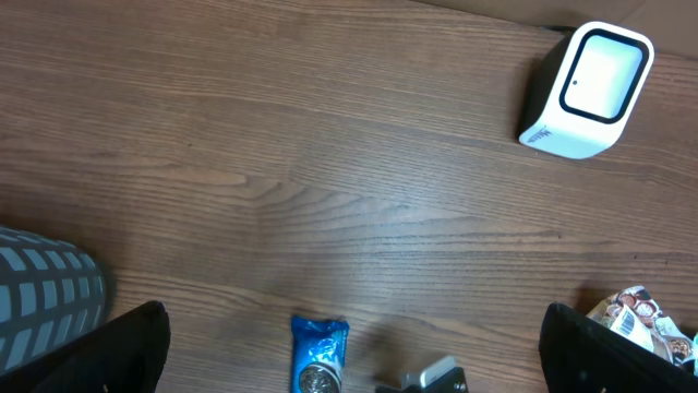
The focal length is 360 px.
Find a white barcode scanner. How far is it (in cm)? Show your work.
Pixel: (592, 72)
Endpoints: (538, 70), (631, 110)
Apparent size = √((631 − 538)² + (110 − 70)²) = 101 px
Physical size ≈ 10.4 cm
Depth = focal length × physical size / apparent size = 360 × 10.4 / 101 = 37.1 cm
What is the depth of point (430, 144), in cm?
42.1
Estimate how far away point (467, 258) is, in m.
0.408
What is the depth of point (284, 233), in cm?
39.6
